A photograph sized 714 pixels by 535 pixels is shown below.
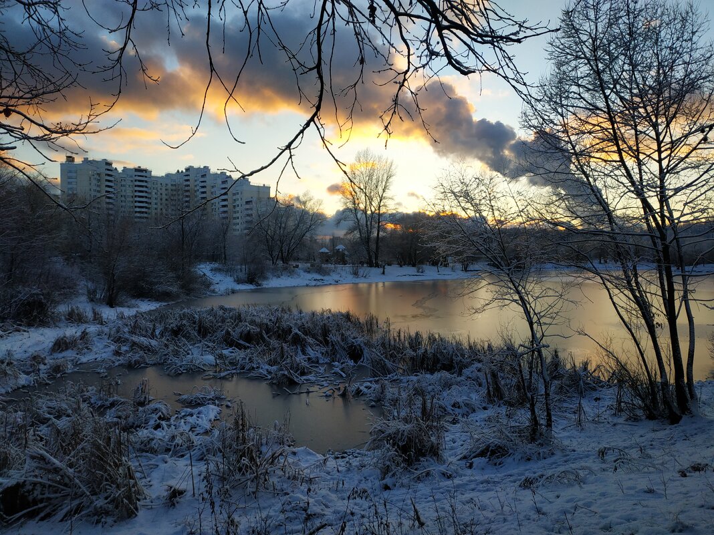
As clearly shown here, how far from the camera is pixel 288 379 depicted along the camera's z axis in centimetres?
891

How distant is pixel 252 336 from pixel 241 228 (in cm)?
6390

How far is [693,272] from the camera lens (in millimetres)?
5332

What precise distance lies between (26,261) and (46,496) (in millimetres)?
16841

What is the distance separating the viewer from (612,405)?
637 centimetres

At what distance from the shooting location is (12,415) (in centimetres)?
514

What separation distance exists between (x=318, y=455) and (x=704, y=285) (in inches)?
923

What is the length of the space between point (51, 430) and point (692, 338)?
768cm

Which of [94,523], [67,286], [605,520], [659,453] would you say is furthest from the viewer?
[67,286]

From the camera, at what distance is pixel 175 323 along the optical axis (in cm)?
1241

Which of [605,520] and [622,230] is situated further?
[622,230]

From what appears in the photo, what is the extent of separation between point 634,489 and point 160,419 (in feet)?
19.2

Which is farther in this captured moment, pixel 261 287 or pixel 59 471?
pixel 261 287

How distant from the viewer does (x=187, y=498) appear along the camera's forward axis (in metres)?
3.76

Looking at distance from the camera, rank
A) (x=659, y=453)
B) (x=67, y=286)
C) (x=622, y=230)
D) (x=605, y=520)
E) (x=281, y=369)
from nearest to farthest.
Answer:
(x=605, y=520) → (x=659, y=453) → (x=622, y=230) → (x=281, y=369) → (x=67, y=286)

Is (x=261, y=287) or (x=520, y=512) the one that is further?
(x=261, y=287)

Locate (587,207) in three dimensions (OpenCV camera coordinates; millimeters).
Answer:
(3134, -816, 5641)

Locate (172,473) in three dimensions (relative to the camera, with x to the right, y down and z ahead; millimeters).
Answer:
(-1867, 2088, 4215)

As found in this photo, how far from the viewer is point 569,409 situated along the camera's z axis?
6.68 metres

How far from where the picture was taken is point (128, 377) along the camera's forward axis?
9008 millimetres

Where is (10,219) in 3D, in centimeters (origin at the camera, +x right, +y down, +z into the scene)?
(-760, -106, 912)

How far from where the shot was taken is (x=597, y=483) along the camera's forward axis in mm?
3506

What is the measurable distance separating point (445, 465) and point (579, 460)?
4.49 feet
